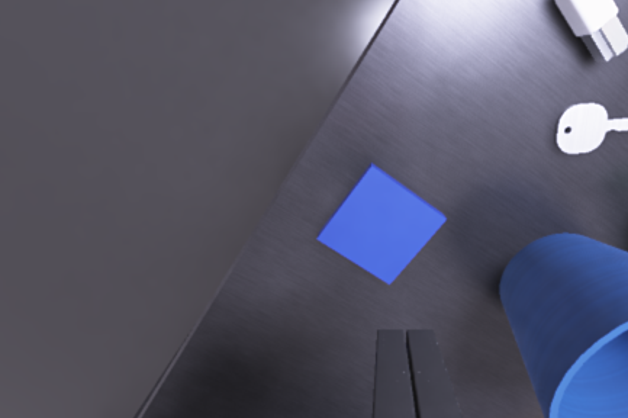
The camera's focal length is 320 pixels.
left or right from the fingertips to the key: right
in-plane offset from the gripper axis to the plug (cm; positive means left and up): [-7.9, 10.3]
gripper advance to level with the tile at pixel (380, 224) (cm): 7.4
